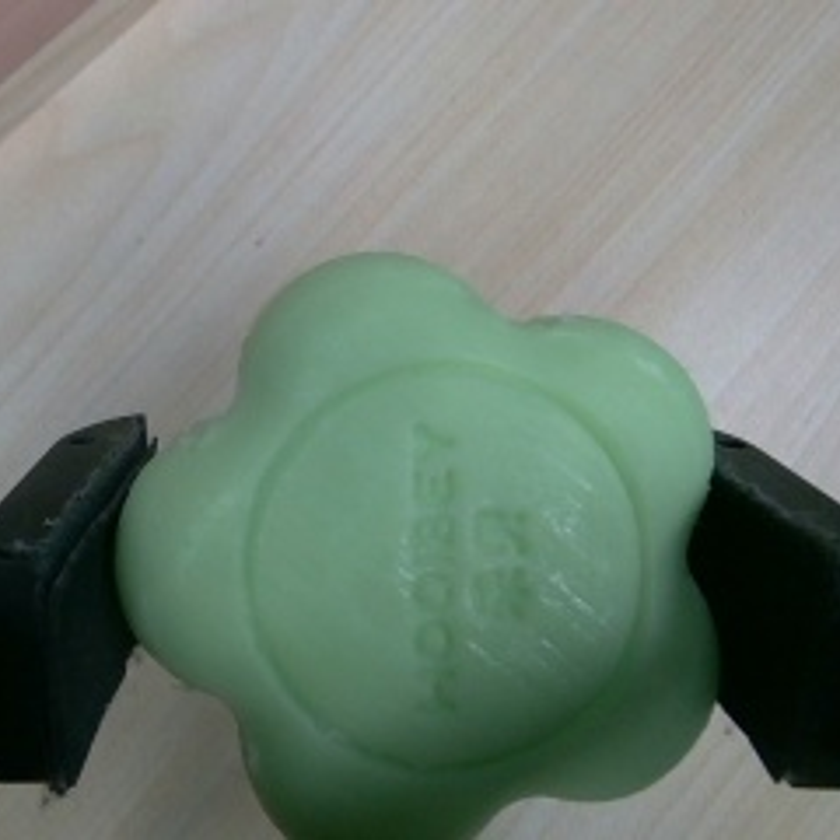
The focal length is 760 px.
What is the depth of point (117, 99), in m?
0.17
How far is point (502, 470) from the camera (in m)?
0.07
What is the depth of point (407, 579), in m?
0.07
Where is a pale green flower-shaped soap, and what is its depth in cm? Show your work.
Pixel: (404, 575)
Opposite edges: (120, 552), (683, 542)
Size in pixels = √((683 - 120)² + (552 - 542)²) = 563 px
Actual size ≈ 5.6 cm
Distance from the camera = focal length · actual size / size in pixels = 760 · 5.6 / 563 = 7.6 cm
